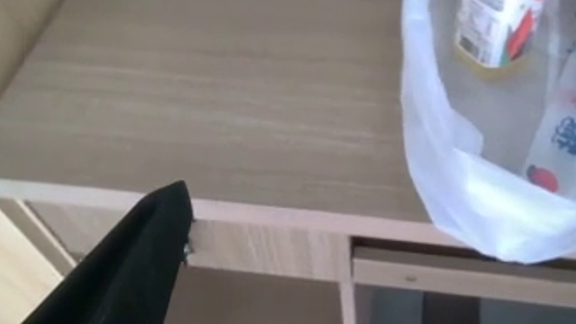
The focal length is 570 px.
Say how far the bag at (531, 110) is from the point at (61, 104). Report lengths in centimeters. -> 39.7cm.
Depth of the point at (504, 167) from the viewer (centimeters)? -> 43.1cm.
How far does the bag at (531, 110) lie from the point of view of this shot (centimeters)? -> 46.6cm.
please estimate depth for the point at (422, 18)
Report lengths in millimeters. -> 394mm.
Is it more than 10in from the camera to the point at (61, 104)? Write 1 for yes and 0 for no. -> 1
